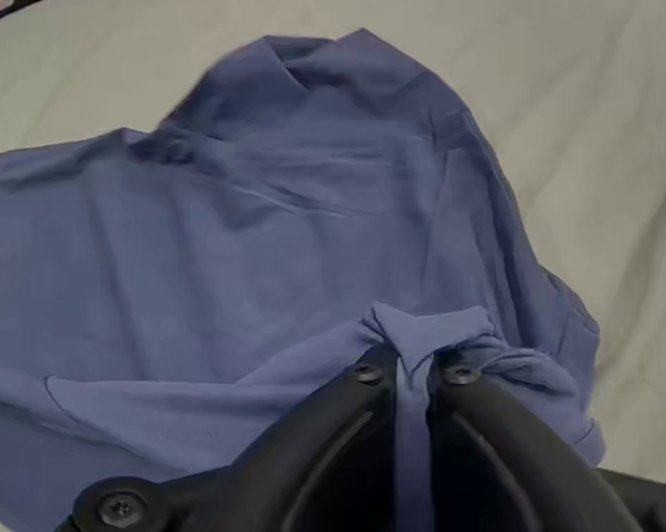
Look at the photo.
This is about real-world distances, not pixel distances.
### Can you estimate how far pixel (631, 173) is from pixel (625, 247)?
Approximately 57 mm.

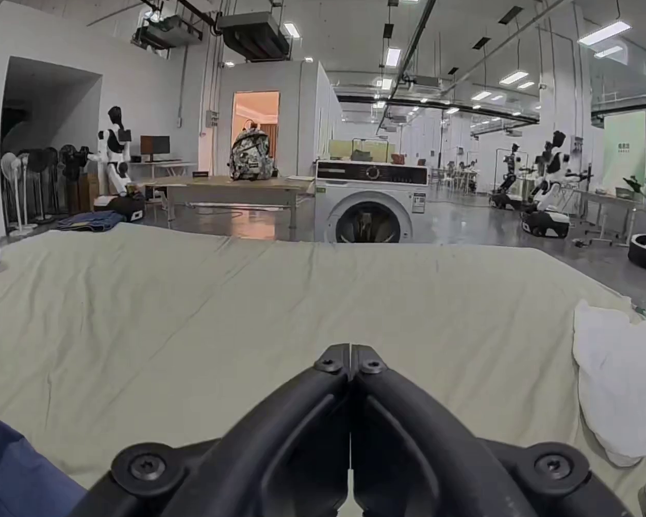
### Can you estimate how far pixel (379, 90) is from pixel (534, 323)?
Approximately 8193 mm.

